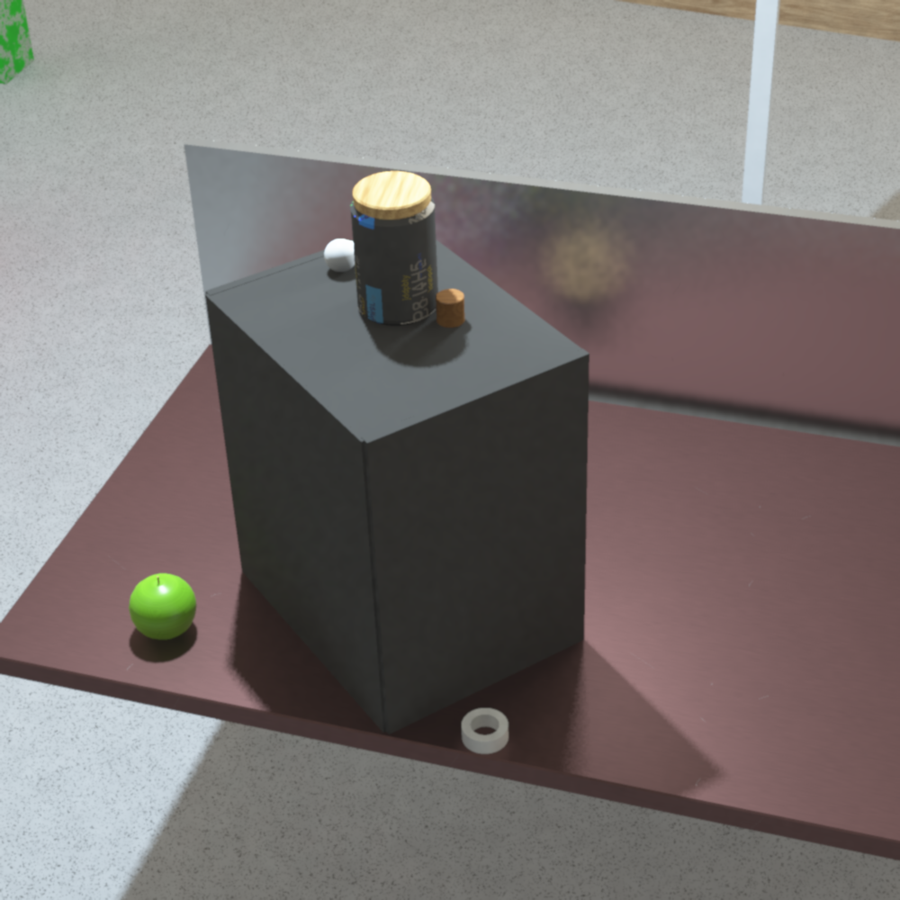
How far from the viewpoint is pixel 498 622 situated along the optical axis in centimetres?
200.2

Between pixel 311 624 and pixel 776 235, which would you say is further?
pixel 776 235

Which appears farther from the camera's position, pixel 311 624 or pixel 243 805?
pixel 243 805

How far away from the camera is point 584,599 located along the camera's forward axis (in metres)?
2.070

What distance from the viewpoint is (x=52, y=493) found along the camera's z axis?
359.5cm

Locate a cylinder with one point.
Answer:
(450, 308)

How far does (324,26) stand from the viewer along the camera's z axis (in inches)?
213.76

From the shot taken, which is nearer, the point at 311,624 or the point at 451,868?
the point at 311,624

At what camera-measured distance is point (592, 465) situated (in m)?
2.379

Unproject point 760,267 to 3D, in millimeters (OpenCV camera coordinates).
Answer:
(406, -238, 2325)

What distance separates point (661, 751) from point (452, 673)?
0.248 metres

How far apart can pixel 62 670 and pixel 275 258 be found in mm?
732

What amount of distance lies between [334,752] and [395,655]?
3.638 feet

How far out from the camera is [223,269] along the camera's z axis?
8.506ft

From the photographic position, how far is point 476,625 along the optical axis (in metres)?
1.983

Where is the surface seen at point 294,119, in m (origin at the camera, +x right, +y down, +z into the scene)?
(-0.429, -0.914, 4.925)

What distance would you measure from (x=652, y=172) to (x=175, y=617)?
281.1 centimetres

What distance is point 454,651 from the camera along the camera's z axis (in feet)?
6.509
